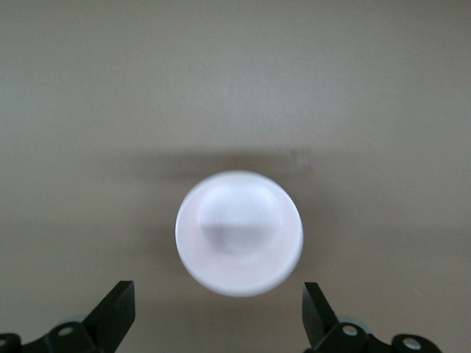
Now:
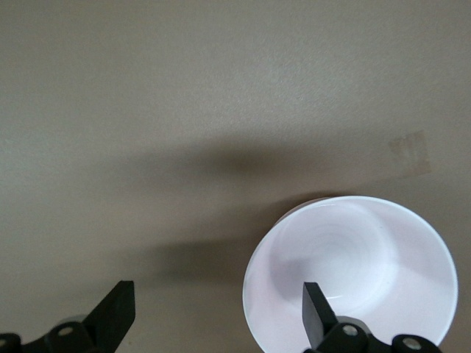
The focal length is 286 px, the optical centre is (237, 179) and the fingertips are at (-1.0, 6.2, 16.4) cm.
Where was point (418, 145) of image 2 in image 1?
[307, 155]
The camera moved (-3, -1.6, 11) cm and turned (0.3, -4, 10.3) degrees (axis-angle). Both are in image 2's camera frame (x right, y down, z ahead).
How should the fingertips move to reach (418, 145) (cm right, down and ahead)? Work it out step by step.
Match in image 1: (307, 155)
Lens distortion: small
Without the rotation = (307, 155) rotated by (-0.3, 4, -10.3) degrees = (323, 142)
Shift in x = 323 − 418 = -95 px
Pixels from centre = 323 − 237 = 86 px
Depth = (focal length × move right − pixels from centre × move ahead) ÷ shift = (286 × (-3) − 86 × 11) ÷ (-95) = (-858 − 946) ÷ (-95) = -1804 ÷ (-95) = 19.0 cm
Right of the camera = (x − centre x) × depth ÷ focal length = (418 − 237) × 19.0 ÷ 286 = 12.0 cm
Down from the camera = (y − centre y) × depth ÷ focal length = (145 − 179) × 19.0 ÷ 286 = -2.3 cm
From the fingertips = (right, down, depth) − fingertips = (12.0, -2.3, 19.0) − (-1.0, 6.2, 16.4) = (13.0, -8.5, 2.6) cm
Between the fingers? no
